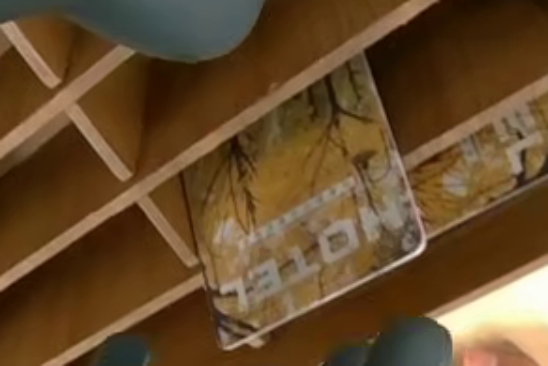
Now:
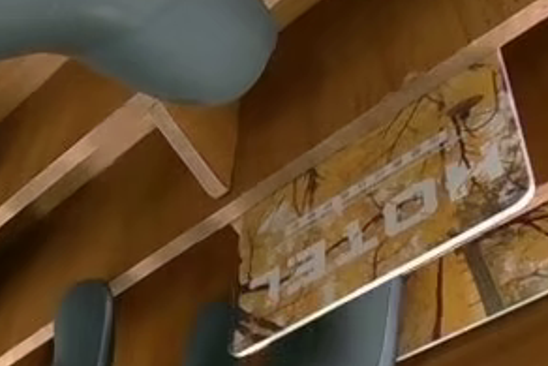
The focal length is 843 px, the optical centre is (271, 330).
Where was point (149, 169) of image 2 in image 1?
[70, 157]
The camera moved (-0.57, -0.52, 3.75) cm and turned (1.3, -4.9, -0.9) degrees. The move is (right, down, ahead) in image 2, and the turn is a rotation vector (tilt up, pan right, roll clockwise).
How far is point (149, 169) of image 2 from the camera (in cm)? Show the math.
In image 1: (70, 157)
Lens distortion: small
Corrected for the turn = (70, 157) rotated by (-1.3, 4.9, 0.9) degrees = (148, 177)
Disparity in y = 177 − 169 = 8 px, too small to triangulate
Depth by eye ≈ 18.9 cm
